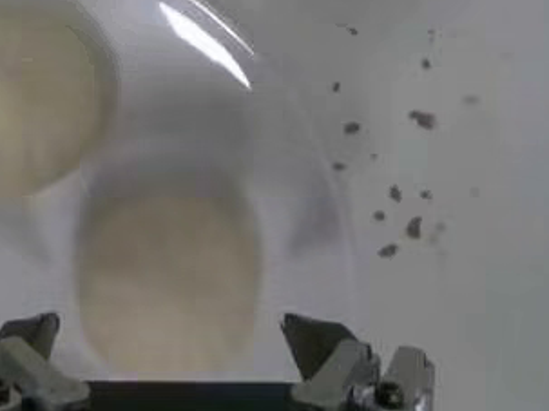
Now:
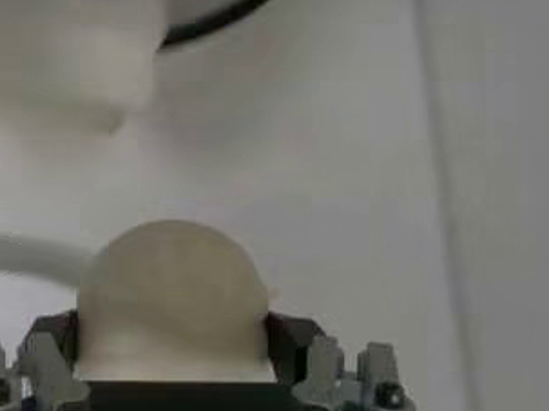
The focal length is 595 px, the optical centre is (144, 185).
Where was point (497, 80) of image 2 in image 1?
out of view
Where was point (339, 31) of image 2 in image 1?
out of view
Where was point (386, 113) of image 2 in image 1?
out of view
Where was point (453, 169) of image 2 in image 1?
out of view
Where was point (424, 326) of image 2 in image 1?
out of view
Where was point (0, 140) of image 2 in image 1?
out of view
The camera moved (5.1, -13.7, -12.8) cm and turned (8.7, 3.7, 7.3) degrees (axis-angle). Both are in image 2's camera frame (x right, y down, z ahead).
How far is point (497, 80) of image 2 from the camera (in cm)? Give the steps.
Match in image 1: out of view, so can't triangulate
Depth by eye ≈ 48.1 cm
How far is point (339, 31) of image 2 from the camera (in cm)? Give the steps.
Match in image 1: out of view, so can't triangulate
Depth by eye ≈ 52.3 cm
